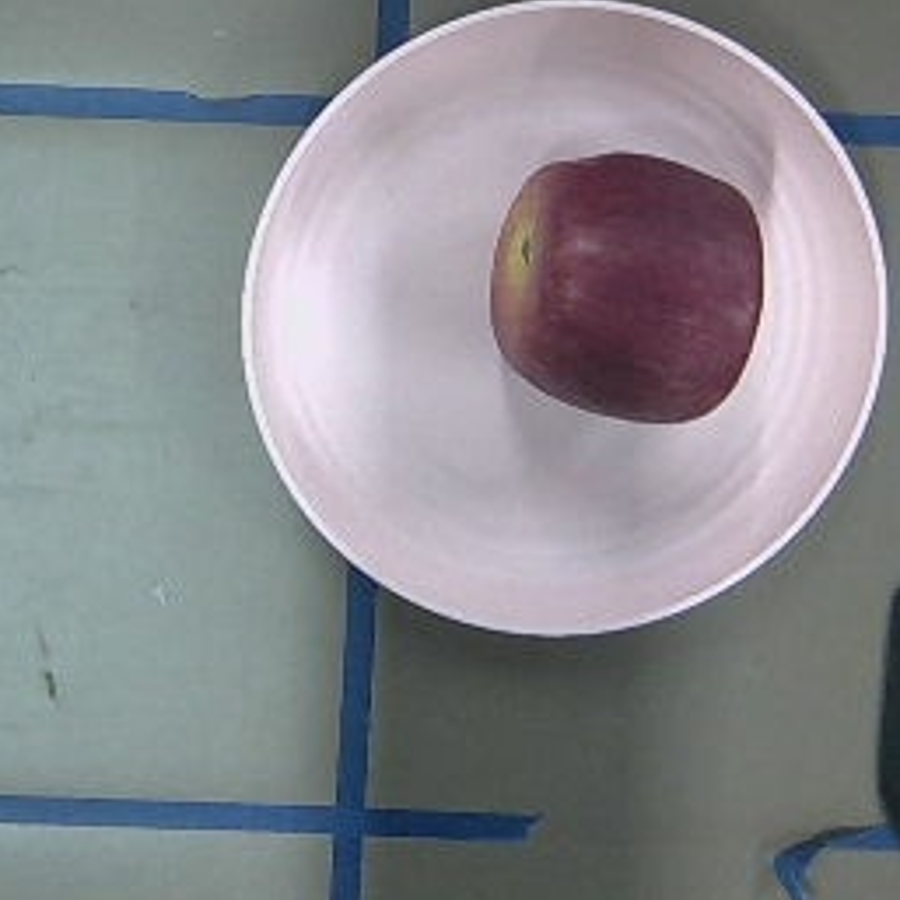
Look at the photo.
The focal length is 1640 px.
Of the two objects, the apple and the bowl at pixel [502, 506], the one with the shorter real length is the apple.
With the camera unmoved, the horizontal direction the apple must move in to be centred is left.
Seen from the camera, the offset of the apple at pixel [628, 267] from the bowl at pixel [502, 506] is 2.2cm to the right, 7.8cm up and 8.7cm back.
